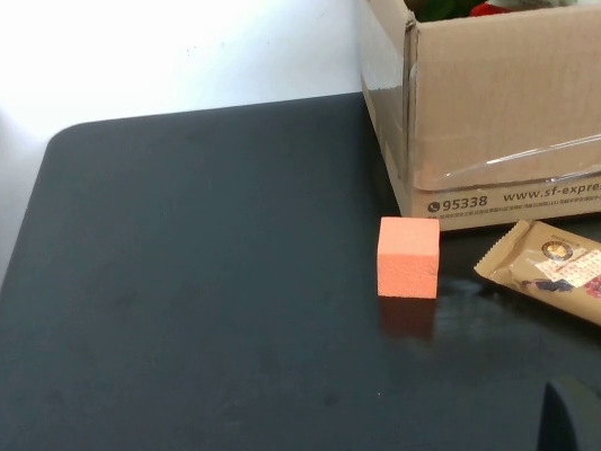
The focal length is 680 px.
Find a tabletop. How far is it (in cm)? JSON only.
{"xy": [195, 311], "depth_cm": 41.2}
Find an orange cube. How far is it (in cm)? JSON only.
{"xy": [408, 256], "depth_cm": 39.0}
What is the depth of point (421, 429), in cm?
34.2
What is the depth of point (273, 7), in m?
0.561
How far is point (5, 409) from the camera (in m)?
0.365
